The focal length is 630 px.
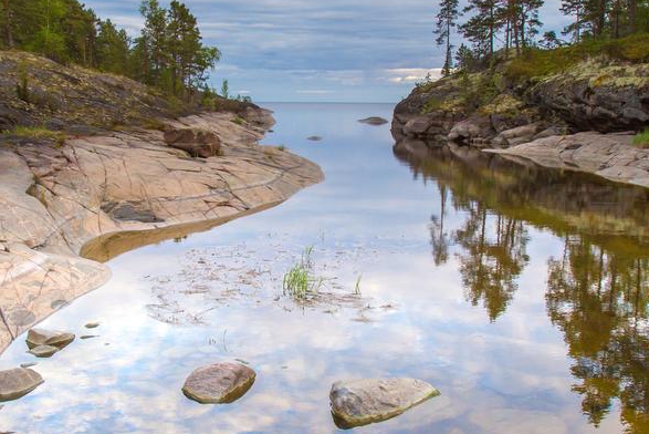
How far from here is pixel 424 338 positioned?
13.9 metres

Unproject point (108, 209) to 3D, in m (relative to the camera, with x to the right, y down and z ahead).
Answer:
(-8.44, -0.28, 23.78)

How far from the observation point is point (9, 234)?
1686 centimetres

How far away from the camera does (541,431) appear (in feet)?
32.8

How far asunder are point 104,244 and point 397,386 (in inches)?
534

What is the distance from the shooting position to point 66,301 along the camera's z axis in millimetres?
15088

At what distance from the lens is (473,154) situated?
6006cm

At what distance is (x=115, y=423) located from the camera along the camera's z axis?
9610 millimetres

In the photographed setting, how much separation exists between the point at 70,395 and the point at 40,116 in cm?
2503

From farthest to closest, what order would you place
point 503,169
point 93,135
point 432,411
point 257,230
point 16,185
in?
point 503,169 > point 93,135 > point 257,230 > point 16,185 > point 432,411

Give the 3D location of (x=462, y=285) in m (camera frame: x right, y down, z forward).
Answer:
(3.88, 1.95, 18.34)

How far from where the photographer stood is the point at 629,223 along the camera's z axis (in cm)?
2696

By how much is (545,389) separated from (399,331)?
3.57 metres

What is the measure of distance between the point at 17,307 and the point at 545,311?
12592 millimetres

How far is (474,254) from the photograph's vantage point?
22.4 meters

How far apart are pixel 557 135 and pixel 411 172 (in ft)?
54.8

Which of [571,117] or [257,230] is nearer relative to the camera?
[257,230]

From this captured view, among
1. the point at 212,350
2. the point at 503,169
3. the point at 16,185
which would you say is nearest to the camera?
the point at 212,350

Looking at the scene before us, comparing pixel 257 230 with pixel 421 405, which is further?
pixel 257 230

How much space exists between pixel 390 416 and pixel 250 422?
226cm

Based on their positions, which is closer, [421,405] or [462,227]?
[421,405]

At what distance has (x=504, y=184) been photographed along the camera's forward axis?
131ft

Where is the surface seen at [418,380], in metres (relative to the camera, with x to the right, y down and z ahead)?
(1.64, 2.92, 11.40)
